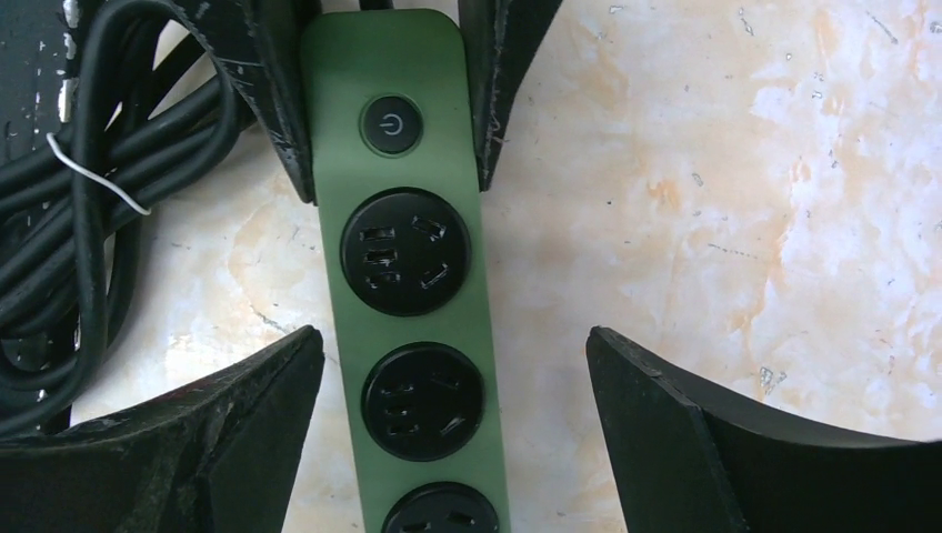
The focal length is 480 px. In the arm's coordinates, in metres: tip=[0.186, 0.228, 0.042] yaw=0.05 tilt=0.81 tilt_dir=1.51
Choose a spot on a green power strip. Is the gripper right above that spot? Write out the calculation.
Green power strip: at (381, 56)
Going straight down, the gripper lands at: (458, 336)
Offset right in the picture ≈ -0.022 m
Offset up in the picture ≈ 0.079 m
Picture right, in the arm's axes = (cos(yaw), sin(yaw)) = (cos(0.05), sin(0.05)) = (0.999, 0.050)
Picture up, in the arm's axes = (-sin(yaw), cos(yaw)) = (-0.050, 0.999)
Move = offset right · picture right + offset up · picture up = -0.022 · (0.999, 0.050) + 0.079 · (-0.050, 0.999) = (-0.026, 0.078) m
Target = tip + move = (0.186, 0.228) + (-0.026, 0.078) = (0.160, 0.306) m
Distance to move = √((-0.026)² + 0.078²) = 0.082 m
Lined up (within 0.02 m)? 0.082 ≥ 0.02, so no
